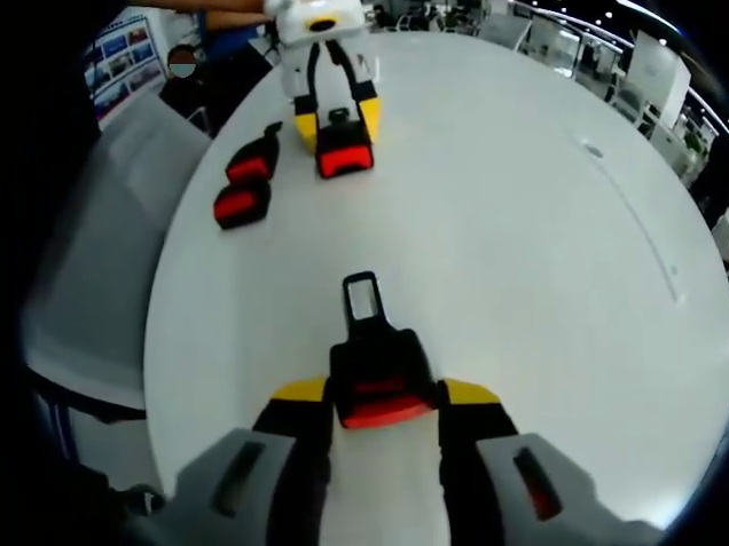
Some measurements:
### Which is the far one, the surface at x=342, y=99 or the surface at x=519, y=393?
the surface at x=342, y=99

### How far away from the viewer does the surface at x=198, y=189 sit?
26.4 centimetres

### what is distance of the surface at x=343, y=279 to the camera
16.4 centimetres

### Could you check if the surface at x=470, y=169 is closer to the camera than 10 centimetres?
no

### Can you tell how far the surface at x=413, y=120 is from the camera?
25.6 centimetres

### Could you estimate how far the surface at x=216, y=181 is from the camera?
26.2 centimetres

